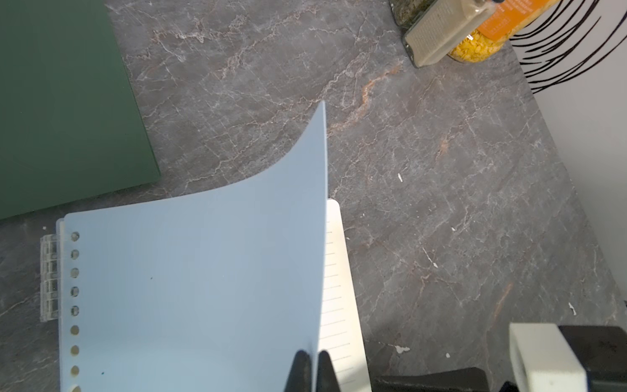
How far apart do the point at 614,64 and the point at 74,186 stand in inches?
26.20

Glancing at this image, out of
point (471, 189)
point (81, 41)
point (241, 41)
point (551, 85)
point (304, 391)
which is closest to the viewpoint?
point (304, 391)

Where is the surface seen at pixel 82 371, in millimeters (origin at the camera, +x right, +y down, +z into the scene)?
(-127, 90, 154)

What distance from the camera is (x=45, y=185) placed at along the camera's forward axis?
0.17m

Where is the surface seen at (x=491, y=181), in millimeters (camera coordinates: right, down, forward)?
(225, -17, 357)

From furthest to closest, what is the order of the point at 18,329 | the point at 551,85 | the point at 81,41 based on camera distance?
the point at 551,85
the point at 81,41
the point at 18,329

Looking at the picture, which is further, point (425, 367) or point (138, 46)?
point (425, 367)

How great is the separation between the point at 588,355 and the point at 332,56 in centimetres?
27.8

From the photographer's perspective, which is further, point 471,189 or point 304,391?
point 471,189

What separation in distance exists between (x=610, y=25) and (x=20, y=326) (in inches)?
27.96

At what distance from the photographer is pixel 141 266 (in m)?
0.17

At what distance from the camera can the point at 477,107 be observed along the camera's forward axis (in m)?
0.38

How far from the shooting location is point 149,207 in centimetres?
18.7

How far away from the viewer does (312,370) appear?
0.08 m

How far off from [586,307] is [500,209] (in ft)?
0.63

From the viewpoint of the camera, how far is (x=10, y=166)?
0.16m

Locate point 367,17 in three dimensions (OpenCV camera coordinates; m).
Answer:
(0.063, -0.193, 0.328)

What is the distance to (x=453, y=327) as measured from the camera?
0.28 metres

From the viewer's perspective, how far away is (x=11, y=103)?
17.0 cm

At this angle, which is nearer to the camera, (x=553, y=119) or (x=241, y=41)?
(x=241, y=41)

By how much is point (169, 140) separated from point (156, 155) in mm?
14

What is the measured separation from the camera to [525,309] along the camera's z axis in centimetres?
32.7

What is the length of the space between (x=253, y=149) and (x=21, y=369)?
0.589ft
